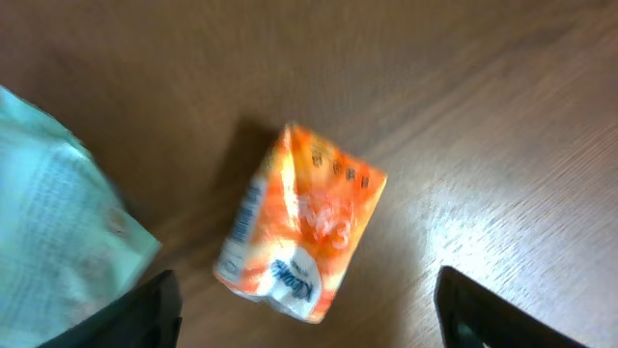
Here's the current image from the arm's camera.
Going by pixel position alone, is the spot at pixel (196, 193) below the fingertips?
no
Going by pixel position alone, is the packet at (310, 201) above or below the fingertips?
above
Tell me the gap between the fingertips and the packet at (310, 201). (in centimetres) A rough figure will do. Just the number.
5
